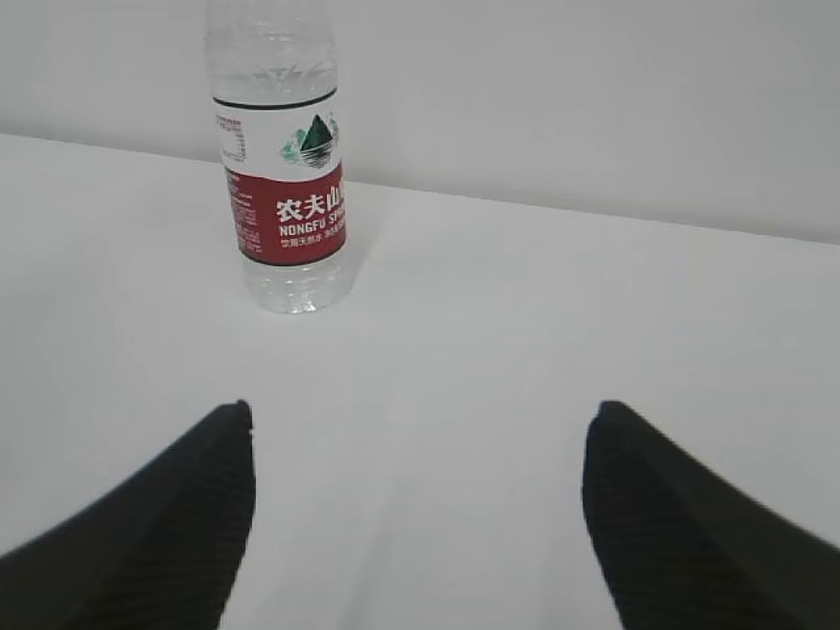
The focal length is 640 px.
(1) Straight-line distance, gripper fingertips to the bottle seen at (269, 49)? Report lengths in inches.
Solution: 9.4 inches.
